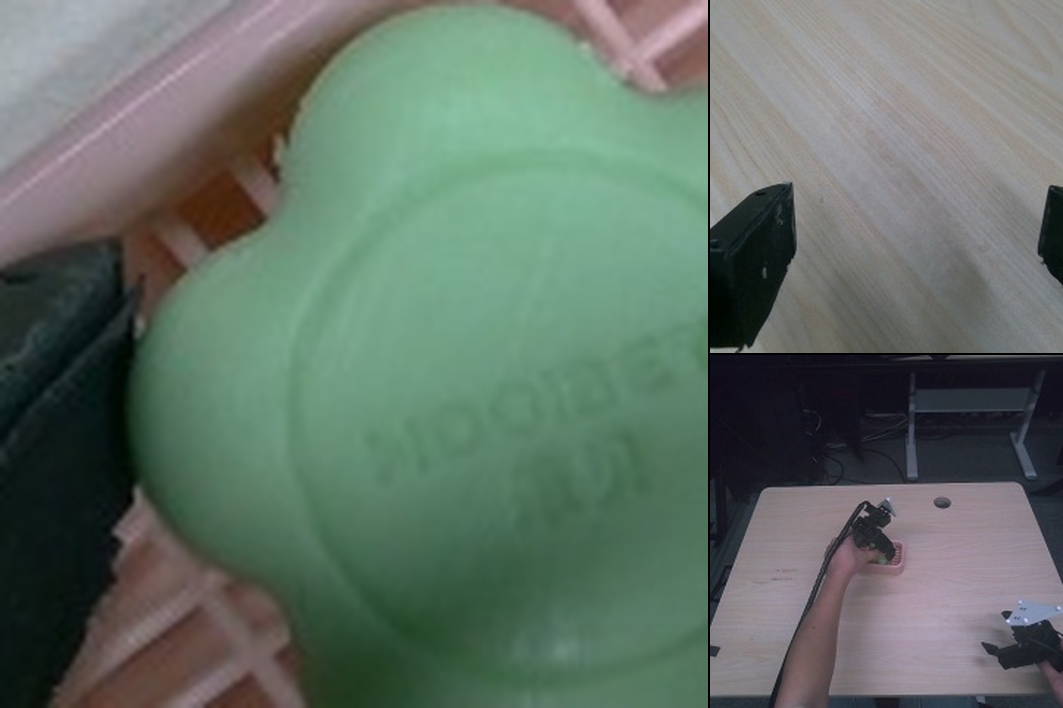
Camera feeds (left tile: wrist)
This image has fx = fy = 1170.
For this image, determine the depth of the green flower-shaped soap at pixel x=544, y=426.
3.0 in
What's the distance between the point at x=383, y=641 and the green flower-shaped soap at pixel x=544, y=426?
0.7 in
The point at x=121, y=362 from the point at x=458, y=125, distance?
1.2 in
